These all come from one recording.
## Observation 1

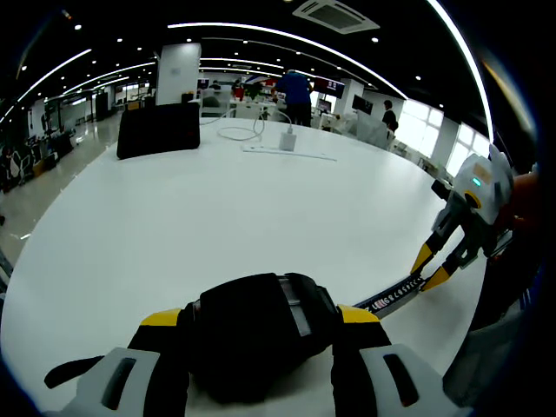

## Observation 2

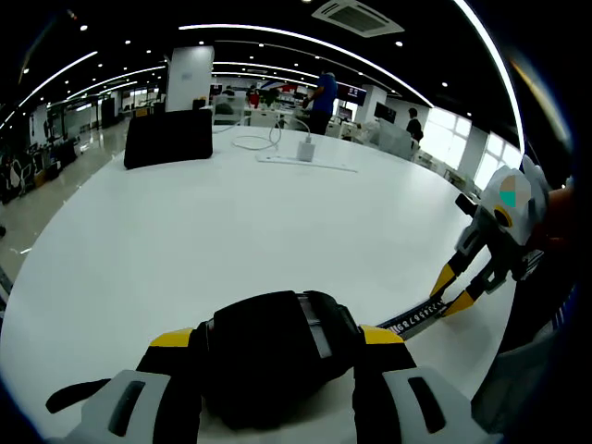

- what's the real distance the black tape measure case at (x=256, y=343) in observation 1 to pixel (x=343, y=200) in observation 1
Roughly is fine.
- ~317 mm
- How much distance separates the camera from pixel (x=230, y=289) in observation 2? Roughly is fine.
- The camera is 168 mm from pixel (x=230, y=289) in observation 2.
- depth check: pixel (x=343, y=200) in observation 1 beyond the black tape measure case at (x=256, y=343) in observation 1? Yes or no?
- yes
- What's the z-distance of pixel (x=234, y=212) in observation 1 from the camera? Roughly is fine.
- It's roughly 245 mm from the lens.
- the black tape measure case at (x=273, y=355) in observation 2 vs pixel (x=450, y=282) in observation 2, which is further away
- The more distant is pixel (x=450, y=282) in observation 2.
